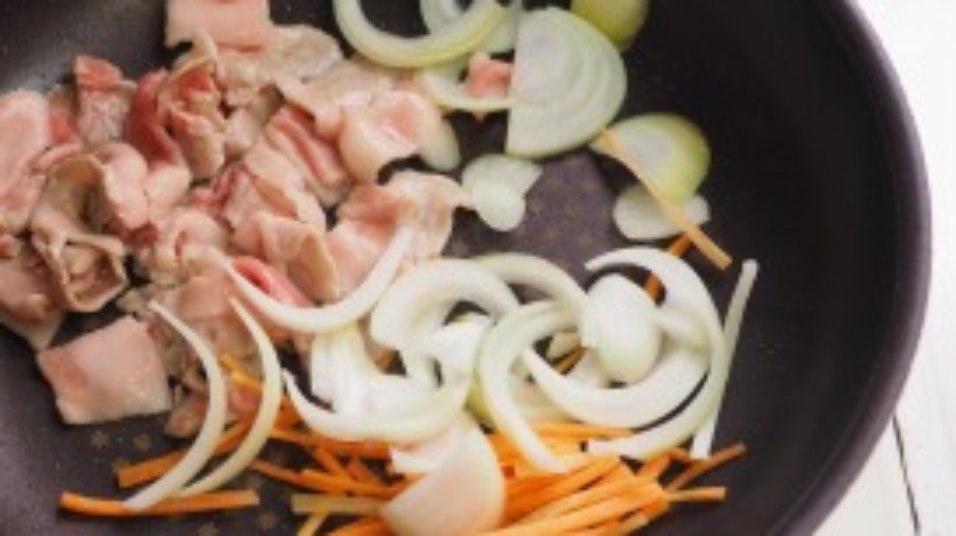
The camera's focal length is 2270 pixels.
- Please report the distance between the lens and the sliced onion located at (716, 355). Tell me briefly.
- The estimated depth of the sliced onion located at (716, 355) from the camera is 0.53m.
